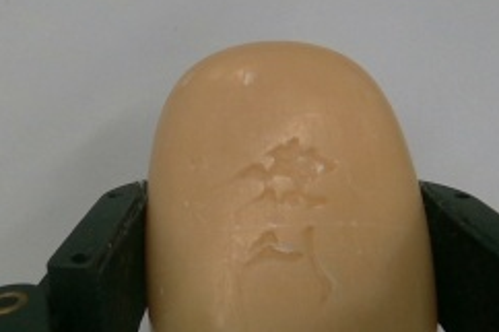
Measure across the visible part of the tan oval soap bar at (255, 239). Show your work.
Physical size ≈ 5.1 cm
Opposite edges: (149, 239), (427, 239)
Apparent size = 427 − 149 = 278 px
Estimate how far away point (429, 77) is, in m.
0.185
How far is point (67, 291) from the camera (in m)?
0.067
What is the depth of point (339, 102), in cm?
8.4
